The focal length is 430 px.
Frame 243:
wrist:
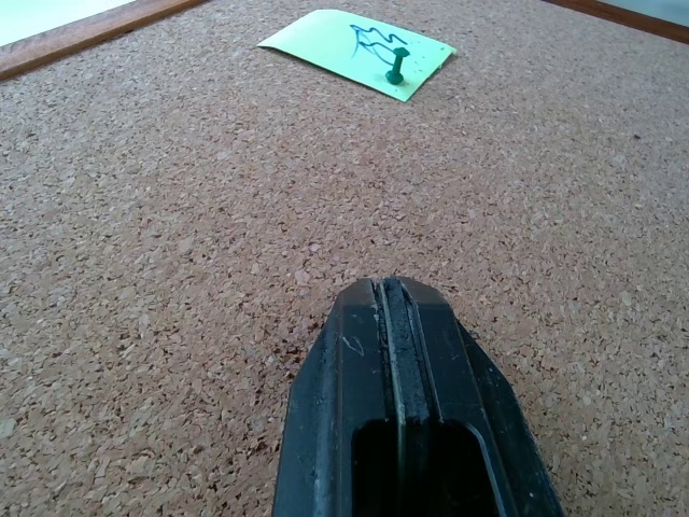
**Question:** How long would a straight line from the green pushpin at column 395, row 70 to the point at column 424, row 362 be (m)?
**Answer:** 0.145 m

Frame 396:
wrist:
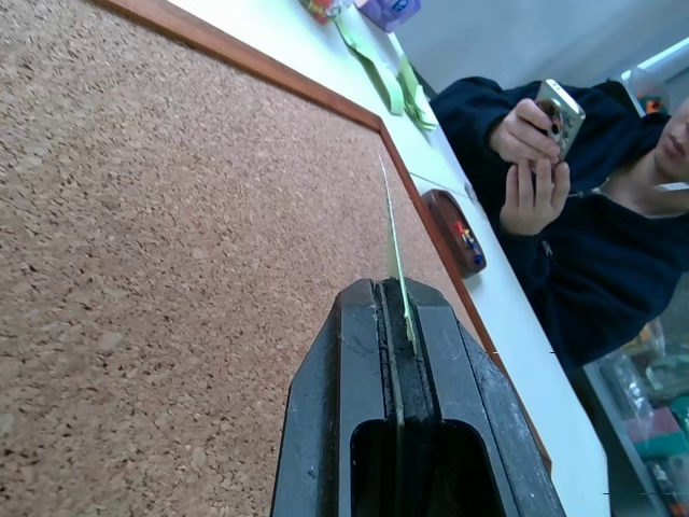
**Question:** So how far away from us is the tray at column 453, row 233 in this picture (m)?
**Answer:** 0.377 m

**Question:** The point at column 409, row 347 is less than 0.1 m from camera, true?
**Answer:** Yep

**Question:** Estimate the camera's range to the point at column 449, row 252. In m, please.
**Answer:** 0.360 m

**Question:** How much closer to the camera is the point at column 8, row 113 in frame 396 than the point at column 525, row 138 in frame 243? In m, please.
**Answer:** 0.060 m

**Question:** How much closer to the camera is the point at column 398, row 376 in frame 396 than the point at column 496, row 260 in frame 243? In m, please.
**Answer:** 0.057 m

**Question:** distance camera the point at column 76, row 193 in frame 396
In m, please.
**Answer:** 0.105 m

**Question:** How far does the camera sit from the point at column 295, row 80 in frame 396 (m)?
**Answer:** 0.242 m

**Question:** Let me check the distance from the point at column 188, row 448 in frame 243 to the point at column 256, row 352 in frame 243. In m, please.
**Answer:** 0.024 m

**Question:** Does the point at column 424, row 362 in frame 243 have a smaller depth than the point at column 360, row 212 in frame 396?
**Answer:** Yep

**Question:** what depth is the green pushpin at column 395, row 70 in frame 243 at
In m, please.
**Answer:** 0.175 m

